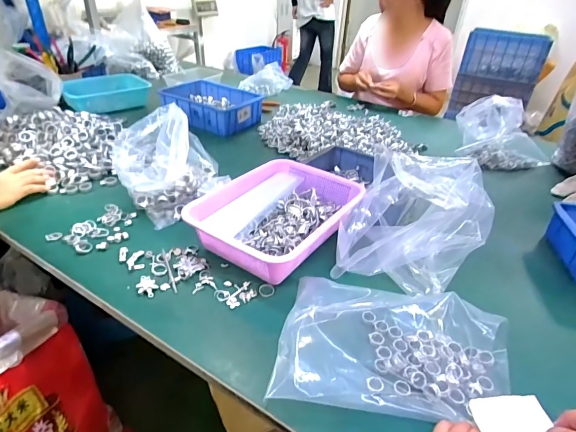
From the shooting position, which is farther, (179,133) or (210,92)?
(210,92)

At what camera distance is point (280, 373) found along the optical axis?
44.0 centimetres

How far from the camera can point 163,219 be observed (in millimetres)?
727

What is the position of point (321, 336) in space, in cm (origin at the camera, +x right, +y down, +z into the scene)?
(4.1, 14.9, 46.2)

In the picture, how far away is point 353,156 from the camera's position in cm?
88.7

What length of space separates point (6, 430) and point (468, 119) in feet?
4.237

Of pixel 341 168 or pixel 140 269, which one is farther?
pixel 341 168

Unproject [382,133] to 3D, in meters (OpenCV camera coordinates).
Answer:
(0.276, -0.240, 1.080)

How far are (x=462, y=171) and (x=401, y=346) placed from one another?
11.00 inches

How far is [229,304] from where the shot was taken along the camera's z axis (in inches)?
21.77

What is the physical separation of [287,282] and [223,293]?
0.102m

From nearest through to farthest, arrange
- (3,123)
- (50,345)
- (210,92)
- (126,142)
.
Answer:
(126,142) < (50,345) < (3,123) < (210,92)

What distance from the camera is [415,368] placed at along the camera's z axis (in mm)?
471

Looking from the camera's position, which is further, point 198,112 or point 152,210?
point 198,112

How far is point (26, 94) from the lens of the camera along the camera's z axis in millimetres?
1064

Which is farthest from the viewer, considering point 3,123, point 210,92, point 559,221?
point 210,92

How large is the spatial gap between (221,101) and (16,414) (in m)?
0.975

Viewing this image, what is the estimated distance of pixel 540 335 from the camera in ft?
1.944

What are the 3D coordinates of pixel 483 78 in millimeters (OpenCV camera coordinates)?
(1256, -885, 2396)

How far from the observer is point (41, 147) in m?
0.833

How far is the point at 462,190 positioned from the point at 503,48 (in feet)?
7.031

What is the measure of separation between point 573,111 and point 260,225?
0.793 m

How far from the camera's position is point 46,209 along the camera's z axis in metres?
0.734
